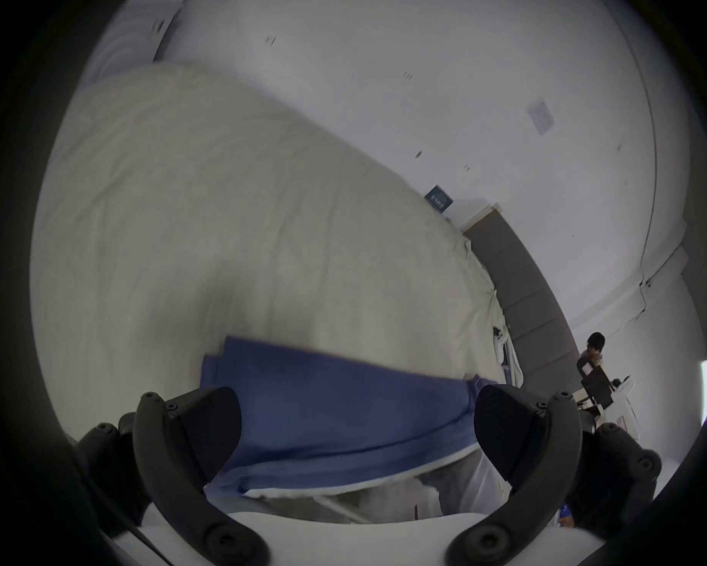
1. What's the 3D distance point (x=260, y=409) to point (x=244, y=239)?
Approximately 21.8 cm
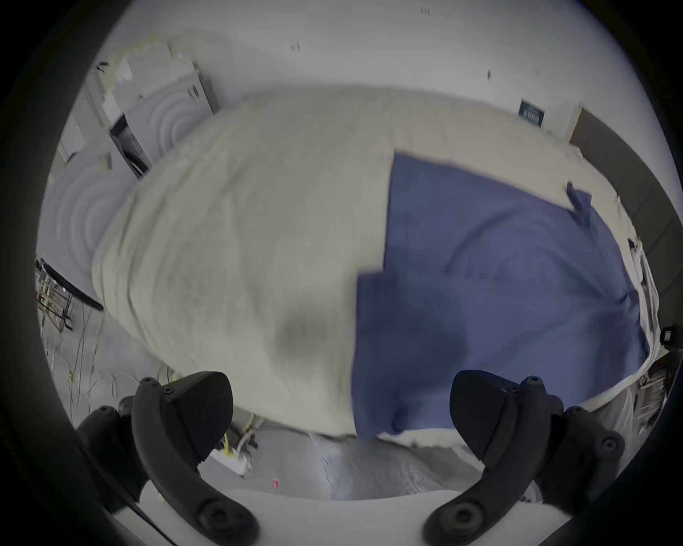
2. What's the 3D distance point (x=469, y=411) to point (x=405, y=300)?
Approximately 12.3 cm
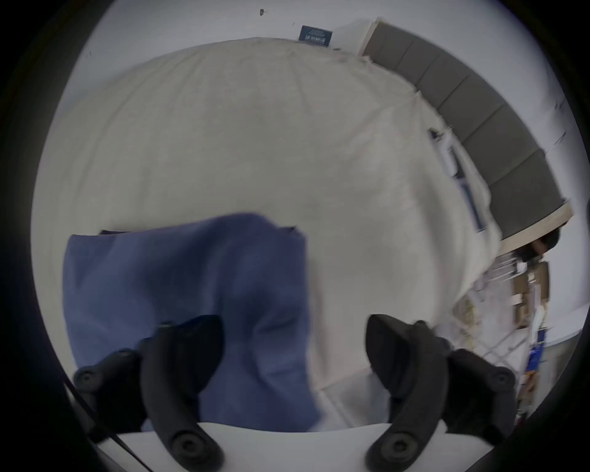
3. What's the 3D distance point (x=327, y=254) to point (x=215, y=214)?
Approximately 11.1 cm
